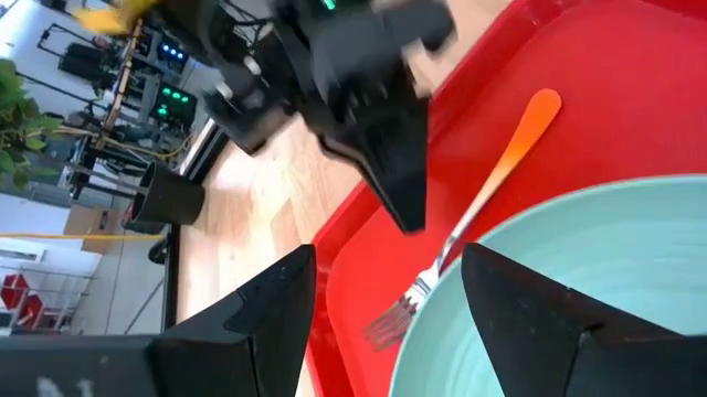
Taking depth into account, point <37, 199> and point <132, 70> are 2.383 meters apart.
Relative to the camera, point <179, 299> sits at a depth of 0.623 meters.
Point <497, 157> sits 0.243 meters from the camera.
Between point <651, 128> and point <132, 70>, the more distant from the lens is point <132, 70>.
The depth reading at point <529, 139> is 0.229 meters.
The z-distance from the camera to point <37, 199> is 4.918 meters.
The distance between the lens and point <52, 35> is 3.816 meters.
